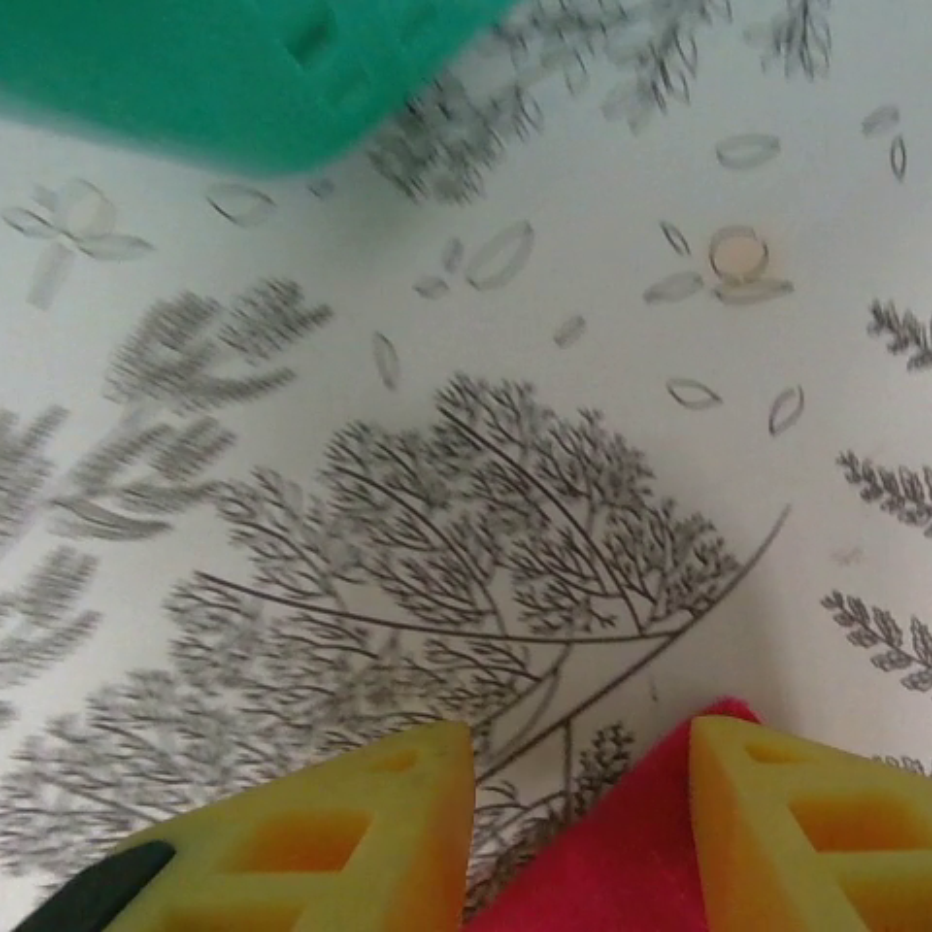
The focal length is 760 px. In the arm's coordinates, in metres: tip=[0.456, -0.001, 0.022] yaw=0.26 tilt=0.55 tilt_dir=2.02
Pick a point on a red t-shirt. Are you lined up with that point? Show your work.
Red t-shirt: at (616, 855)
Going straight down, the gripper lands at: (586, 742)
Offset right in the picture ≈ 0.003 m
Offset up in the picture ≈ -0.014 m
Picture right, in the arm's axes = (cos(yaw), sin(yaw)) = (cos(0.26), sin(0.26)) = (0.966, 0.257)
Picture up, in the arm's axes = (-sin(yaw), cos(yaw)) = (-0.257, 0.966)
Move = offset right × picture right + offset up × picture up = 0.003 × (0.966, 0.257) + (-0.014) × (-0.257, 0.966) = (0.006, -0.013) m
Target = tip + move = (0.456, -0.001) + (0.006, -0.013) = (0.462, -0.014) m
Length of the move = √(0.006² + (-0.013)²) = 0.014 m
Lined up (within 0.02 m)? 0.014 < 0.02, so yes
